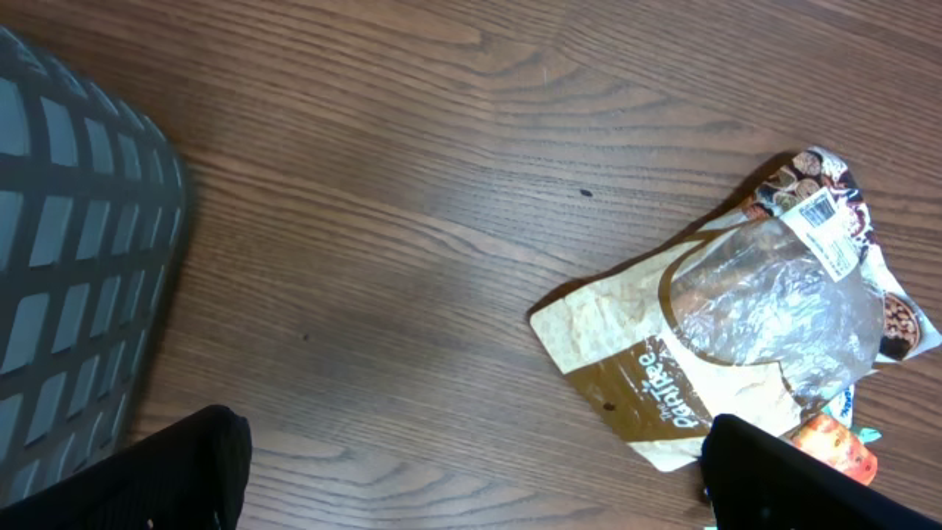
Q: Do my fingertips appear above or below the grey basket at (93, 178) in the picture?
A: below
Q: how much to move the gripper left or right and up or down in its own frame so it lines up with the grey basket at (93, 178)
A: left by 14.4 cm, then up by 2.3 cm
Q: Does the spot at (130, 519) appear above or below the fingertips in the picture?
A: below
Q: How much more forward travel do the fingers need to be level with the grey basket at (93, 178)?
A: 10.6 cm
